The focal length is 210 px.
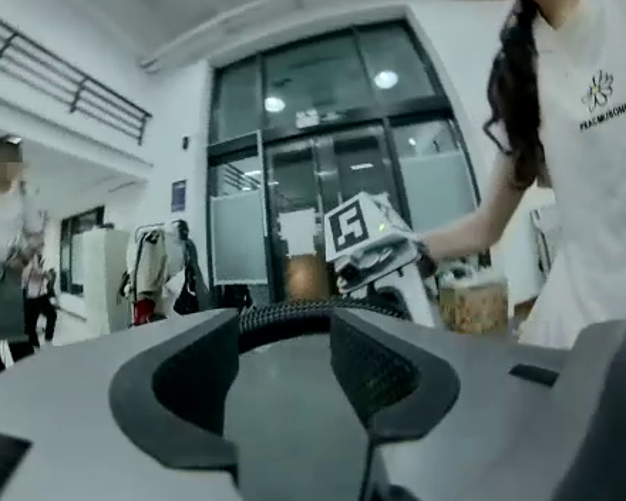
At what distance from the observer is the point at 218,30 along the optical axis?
7.081 ft

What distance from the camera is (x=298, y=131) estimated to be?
98.41 inches

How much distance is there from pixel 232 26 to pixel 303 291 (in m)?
4.268

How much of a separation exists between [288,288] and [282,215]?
0.916m

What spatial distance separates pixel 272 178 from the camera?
2.671 meters

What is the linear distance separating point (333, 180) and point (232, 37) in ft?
10.318

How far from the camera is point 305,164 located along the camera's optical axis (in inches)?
101.67

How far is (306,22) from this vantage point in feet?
7.087

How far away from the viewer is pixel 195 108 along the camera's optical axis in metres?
2.542

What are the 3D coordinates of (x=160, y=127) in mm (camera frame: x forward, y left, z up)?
(2655, 2549, 1960)

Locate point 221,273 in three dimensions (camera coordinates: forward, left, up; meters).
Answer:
(2.876, 1.265, -0.360)

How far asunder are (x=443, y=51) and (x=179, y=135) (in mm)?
4029

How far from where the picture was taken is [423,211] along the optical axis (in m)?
2.322

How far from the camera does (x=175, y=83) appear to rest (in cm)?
260.3

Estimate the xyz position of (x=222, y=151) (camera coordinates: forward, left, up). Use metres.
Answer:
(2.721, 1.313, 1.410)

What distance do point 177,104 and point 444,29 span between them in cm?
439.7

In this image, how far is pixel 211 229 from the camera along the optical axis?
9.433 feet

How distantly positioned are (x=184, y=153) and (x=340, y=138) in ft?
7.420
